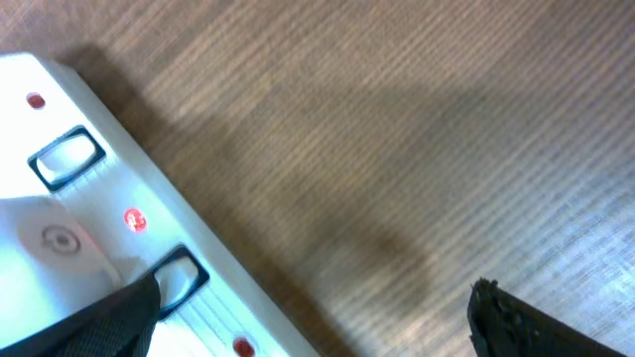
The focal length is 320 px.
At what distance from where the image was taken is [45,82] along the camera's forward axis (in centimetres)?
11.1

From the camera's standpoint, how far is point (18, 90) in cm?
10.9

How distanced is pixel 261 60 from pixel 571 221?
0.123m

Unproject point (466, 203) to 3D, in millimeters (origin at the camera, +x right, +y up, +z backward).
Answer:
(53, -9, -112)

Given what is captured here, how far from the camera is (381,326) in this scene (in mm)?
116

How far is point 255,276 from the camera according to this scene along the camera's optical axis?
121 millimetres

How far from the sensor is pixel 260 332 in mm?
102

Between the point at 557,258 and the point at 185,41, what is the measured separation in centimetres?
15.6

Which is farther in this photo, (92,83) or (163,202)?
(92,83)

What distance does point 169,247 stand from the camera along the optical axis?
105mm

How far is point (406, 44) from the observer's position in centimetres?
11.5

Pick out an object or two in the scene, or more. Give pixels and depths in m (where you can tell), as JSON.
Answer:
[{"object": "red lamp", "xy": [134, 220], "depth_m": 0.105}, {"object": "socket", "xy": [89, 228]}]

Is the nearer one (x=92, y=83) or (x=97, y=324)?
(x=97, y=324)

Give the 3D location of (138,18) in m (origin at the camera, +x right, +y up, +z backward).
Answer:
(-0.070, 0.063, -0.127)

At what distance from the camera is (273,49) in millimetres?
121

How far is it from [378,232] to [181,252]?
0.222 ft

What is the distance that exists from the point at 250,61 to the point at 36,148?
0.078m

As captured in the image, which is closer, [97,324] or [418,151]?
[97,324]
